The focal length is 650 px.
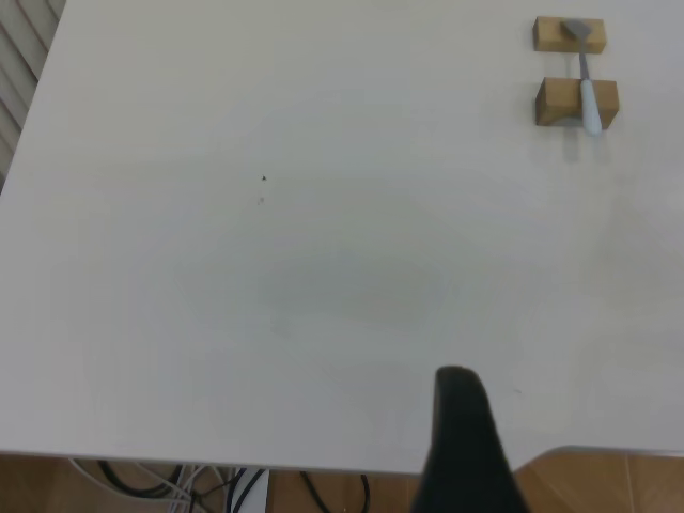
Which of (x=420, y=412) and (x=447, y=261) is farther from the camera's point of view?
(x=447, y=261)

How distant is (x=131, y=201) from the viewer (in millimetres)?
552

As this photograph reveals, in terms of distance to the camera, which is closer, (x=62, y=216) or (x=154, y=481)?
(x=62, y=216)

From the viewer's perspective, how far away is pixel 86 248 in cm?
53.3

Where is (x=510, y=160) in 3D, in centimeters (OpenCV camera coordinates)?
(13.9, -9.0, 56.6)

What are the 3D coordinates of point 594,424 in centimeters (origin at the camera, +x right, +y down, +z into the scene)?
(17.4, 11.4, 46.8)

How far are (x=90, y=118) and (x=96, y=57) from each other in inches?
2.80

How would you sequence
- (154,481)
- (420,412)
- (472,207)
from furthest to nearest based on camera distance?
(154,481), (472,207), (420,412)

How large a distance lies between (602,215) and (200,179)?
13.27 inches

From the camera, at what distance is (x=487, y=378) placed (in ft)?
1.585

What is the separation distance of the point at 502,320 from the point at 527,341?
0.024 m

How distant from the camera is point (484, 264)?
1.717 feet

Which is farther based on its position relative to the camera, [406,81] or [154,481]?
[154,481]

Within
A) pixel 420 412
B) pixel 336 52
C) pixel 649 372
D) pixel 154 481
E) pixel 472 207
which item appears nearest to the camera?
pixel 420 412

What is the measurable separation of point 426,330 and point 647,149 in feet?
0.843

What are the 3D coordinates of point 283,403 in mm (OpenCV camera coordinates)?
(-48, 101, 477)

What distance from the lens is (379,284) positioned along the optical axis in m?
0.517

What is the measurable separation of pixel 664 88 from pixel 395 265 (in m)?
0.303

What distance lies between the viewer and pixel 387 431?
468 millimetres

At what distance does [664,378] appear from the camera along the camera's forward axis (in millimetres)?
482

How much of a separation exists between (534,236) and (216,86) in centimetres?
31.6

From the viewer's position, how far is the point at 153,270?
0.524 m

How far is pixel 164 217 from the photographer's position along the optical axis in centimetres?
54.5
